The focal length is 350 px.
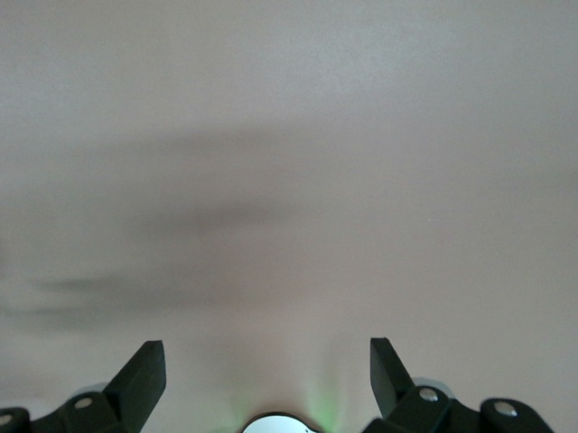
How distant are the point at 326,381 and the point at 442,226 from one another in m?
0.36

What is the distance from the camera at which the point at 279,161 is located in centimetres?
51.6

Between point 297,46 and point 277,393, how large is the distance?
1.986 feet

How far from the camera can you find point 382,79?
478 mm

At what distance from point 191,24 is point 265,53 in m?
0.10

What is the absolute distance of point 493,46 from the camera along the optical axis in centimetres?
46.5

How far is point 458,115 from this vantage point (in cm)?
49.6

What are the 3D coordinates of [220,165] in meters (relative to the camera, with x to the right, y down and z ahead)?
(-0.104, -0.078, 0.518)

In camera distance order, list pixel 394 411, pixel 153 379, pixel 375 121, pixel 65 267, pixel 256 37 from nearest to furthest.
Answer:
pixel 394 411
pixel 153 379
pixel 256 37
pixel 375 121
pixel 65 267

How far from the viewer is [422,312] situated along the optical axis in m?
0.61

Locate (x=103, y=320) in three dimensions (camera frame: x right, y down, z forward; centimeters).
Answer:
(-32.9, 18.0, 60.8)

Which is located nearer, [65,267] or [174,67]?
[174,67]

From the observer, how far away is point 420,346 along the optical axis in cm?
63.4

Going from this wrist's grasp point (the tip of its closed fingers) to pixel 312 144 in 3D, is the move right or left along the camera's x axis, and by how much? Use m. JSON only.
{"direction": "right", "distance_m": 0.042}

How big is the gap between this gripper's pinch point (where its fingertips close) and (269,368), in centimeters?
53.4

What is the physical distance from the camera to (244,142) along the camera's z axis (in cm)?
50.6

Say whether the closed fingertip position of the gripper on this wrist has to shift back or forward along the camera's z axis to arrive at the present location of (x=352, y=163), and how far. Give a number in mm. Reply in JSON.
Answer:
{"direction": "forward", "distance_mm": 355}

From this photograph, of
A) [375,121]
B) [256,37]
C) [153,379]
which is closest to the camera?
[153,379]

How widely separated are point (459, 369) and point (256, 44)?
659 mm

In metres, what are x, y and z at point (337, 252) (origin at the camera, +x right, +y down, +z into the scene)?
(0.075, 0.056, 0.568)

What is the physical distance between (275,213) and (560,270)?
1.606ft

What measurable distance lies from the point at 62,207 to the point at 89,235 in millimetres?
58

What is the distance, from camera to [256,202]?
0.54m

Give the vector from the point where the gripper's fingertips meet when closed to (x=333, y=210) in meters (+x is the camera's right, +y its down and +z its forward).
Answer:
(0.077, -0.071, 0.380)

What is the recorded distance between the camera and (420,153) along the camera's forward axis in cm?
51.4

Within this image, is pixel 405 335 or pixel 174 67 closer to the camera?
pixel 174 67

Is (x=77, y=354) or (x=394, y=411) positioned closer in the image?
(x=394, y=411)
